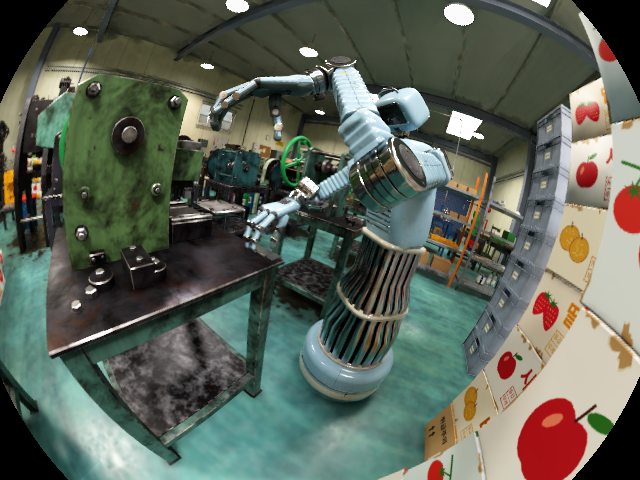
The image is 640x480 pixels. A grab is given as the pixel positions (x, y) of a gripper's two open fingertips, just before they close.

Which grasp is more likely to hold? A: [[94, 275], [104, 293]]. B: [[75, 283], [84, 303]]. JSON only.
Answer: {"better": "A", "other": "misses"}

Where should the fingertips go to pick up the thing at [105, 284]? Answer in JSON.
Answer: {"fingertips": [[81, 291], [116, 276]]}

